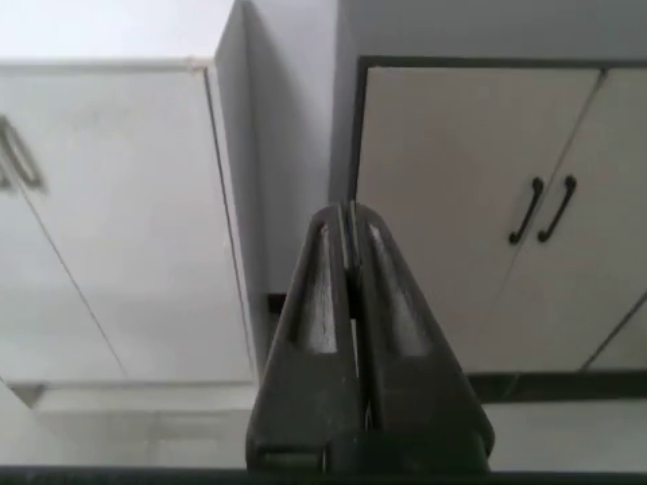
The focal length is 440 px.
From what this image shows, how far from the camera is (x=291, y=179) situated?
42.05 inches

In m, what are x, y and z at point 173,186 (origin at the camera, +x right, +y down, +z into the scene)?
(-0.223, -0.084, 0.659)

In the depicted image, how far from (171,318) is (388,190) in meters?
0.535

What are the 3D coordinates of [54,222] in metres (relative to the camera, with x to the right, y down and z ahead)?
(-0.434, -0.032, 0.709)

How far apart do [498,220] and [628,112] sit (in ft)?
0.797

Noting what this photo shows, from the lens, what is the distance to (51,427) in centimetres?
105.7

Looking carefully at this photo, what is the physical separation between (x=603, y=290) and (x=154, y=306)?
0.947 meters

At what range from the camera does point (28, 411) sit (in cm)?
107.8

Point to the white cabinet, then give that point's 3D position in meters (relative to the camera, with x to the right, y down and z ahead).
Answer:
[74, 202], at (-0.382, -0.061, 0.677)

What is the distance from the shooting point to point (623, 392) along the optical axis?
1223mm

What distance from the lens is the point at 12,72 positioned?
519mm

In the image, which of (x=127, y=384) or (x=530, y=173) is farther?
(x=127, y=384)

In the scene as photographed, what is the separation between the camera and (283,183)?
1.071 m

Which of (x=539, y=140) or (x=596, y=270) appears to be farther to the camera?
(x=596, y=270)

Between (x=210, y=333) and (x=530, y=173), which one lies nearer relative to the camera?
(x=530, y=173)

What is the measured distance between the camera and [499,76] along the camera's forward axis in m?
0.574

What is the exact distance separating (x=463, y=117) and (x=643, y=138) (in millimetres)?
298

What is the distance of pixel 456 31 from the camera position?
0.585 metres
